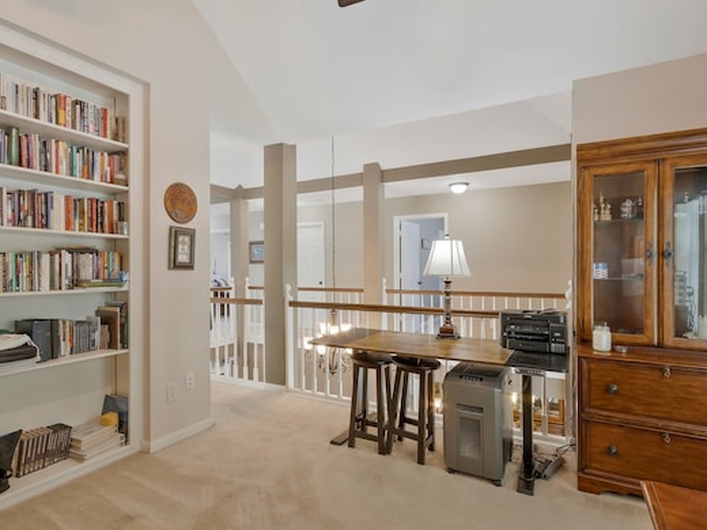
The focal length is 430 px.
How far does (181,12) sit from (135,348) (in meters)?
2.36

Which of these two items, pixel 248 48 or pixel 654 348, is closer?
pixel 654 348

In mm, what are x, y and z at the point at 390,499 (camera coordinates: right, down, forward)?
(196, 1250, 2296)

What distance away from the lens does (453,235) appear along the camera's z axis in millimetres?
7467

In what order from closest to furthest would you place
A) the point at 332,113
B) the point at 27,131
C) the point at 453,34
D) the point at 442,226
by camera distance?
the point at 27,131 → the point at 453,34 → the point at 332,113 → the point at 442,226

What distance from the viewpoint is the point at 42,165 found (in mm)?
2346

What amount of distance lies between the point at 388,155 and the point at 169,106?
11.2 feet

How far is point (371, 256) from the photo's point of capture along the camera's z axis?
246 inches

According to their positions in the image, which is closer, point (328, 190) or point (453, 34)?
point (453, 34)

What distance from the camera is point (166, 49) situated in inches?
114

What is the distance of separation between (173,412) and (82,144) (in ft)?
6.16

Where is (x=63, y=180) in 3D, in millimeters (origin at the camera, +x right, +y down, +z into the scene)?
(-1675, -490, 2406)

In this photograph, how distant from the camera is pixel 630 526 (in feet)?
6.87

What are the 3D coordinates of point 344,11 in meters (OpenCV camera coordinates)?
(-0.06, -1.74, 2.97)

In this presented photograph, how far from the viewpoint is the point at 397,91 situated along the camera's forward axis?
11.2 ft

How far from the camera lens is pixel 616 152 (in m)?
2.49

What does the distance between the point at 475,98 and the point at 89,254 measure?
2.90 metres

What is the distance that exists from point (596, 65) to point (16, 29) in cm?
327

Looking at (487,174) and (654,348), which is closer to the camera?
(654,348)

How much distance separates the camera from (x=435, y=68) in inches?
124

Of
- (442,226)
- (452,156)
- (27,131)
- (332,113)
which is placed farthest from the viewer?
(442,226)

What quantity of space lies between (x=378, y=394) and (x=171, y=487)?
53.4 inches

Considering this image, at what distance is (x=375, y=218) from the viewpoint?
20.4ft
